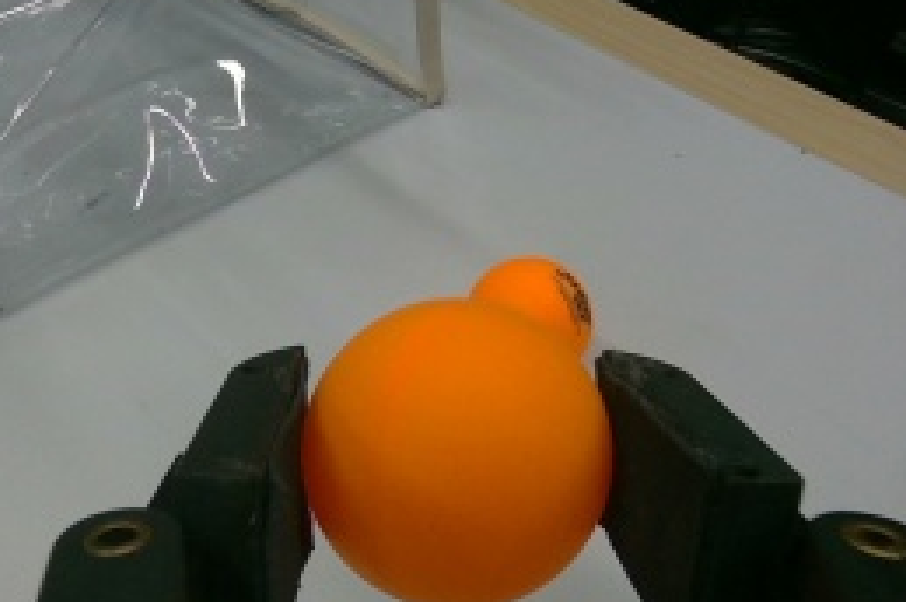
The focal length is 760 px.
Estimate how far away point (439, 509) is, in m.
0.082
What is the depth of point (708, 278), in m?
0.284
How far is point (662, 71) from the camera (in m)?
0.425
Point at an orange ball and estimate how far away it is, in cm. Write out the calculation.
Position in the image: (529, 285)
Edge pixels: (494, 271), (591, 319)
Size in pixels = √((591 - 494)² + (319 - 271)²) = 108 px
Real size ≈ 3.2 cm
Depth = focal length × real size / size in pixels = 760 × 3.2 / 108 = 22.5 cm
